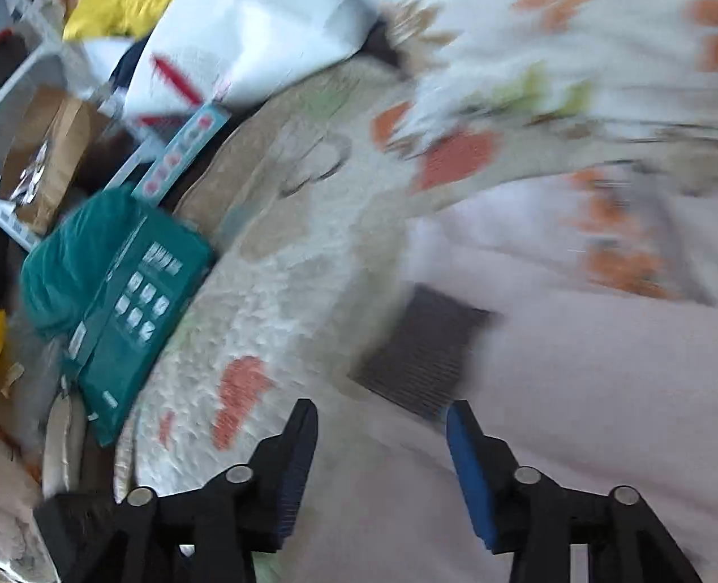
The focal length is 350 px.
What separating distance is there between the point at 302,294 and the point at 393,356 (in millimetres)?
118

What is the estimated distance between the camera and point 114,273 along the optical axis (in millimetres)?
446

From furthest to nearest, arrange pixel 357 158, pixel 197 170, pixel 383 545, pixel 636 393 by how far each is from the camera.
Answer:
pixel 197 170
pixel 357 158
pixel 383 545
pixel 636 393

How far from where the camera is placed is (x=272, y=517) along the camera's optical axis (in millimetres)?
64

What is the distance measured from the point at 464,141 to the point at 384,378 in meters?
0.24

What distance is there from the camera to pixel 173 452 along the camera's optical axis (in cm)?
30.6

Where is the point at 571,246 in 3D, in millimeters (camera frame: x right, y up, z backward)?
(145, 33, -205)

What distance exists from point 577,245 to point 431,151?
18.3 centimetres

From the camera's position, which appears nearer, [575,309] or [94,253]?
[575,309]

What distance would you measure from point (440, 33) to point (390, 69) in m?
0.25

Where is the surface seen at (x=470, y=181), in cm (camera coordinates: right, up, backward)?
(9.6, 9.8, -28.4)

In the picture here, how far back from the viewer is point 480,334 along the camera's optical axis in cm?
21.4

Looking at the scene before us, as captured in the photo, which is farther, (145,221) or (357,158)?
(145,221)

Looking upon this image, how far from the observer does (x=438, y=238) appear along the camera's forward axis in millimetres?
274

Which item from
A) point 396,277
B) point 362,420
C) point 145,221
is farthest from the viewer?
point 145,221

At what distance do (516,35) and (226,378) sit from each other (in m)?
0.42

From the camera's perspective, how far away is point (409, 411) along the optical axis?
21.2 cm

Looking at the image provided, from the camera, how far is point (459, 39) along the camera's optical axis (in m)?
0.27

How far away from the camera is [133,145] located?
69.2 centimetres

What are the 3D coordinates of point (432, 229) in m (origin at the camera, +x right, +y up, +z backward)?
(0.060, 0.052, -0.281)

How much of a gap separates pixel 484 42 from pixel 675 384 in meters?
0.32

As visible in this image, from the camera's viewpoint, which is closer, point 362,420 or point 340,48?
point 362,420

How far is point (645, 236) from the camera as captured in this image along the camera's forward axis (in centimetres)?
17.0
